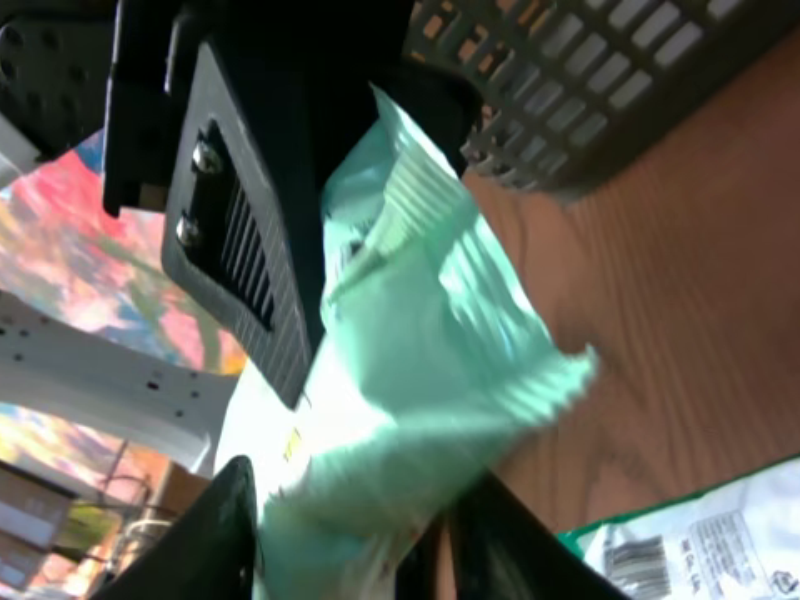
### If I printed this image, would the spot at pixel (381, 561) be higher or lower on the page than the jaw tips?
lower

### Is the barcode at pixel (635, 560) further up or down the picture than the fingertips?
down

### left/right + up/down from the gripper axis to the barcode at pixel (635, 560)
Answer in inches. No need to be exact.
right by 6 in, then down by 6 in

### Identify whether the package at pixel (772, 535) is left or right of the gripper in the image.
right

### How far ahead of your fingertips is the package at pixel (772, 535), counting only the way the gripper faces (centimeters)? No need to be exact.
about 9 cm

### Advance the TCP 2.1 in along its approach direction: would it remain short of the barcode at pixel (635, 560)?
yes

